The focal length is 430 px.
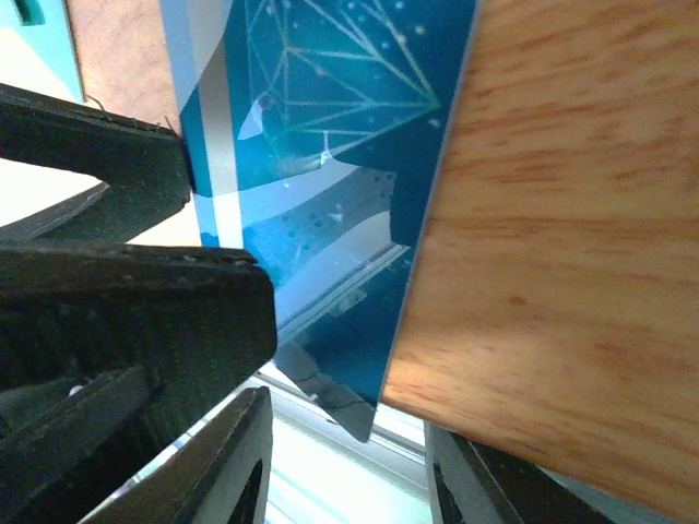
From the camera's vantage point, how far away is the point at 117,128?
0.250 feet

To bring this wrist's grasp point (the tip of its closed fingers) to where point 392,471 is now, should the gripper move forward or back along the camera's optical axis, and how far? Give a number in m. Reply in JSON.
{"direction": "forward", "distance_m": 0.018}

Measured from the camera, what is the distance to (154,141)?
80mm

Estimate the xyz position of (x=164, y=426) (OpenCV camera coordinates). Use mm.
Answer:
(-21, 19, 49)

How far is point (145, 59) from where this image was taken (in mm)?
81

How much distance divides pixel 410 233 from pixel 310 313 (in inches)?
1.25

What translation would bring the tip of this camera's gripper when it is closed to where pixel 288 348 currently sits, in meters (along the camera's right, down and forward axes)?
(-0.013, -0.015, -0.004)

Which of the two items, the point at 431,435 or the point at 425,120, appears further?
the point at 431,435

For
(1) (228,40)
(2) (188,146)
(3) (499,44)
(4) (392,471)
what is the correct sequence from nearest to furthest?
(3) (499,44), (1) (228,40), (2) (188,146), (4) (392,471)

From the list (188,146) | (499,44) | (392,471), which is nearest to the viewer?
(499,44)

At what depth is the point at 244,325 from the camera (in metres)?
0.050

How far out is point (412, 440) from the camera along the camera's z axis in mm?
112

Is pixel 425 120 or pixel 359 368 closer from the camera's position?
pixel 425 120

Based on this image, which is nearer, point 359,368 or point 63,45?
point 359,368

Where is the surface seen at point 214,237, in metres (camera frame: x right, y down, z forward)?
(-0.028, -0.005, 0.092)

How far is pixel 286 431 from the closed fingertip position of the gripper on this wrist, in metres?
0.052

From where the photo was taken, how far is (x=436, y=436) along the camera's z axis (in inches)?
3.00

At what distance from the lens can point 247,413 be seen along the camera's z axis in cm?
8.1

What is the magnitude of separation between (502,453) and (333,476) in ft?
0.245

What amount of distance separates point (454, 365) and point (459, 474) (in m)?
0.024

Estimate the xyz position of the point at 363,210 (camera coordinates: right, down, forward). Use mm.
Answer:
(2, -7, 58)

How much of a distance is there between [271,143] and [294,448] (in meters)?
0.104

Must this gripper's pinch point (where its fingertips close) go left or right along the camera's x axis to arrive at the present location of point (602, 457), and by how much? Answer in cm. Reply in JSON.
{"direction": "right", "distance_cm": 3.0}

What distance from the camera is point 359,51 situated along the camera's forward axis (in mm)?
47

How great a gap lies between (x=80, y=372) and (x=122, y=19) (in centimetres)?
7.2

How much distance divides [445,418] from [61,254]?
0.058 meters

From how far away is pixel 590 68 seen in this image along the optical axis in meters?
0.034
